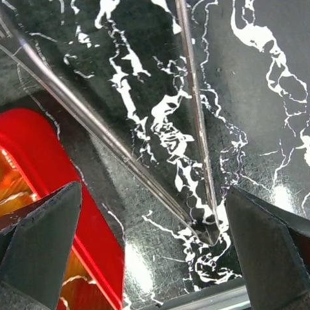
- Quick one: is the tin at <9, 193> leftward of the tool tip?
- yes
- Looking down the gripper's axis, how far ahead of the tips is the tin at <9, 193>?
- About 2.2 centimetres.
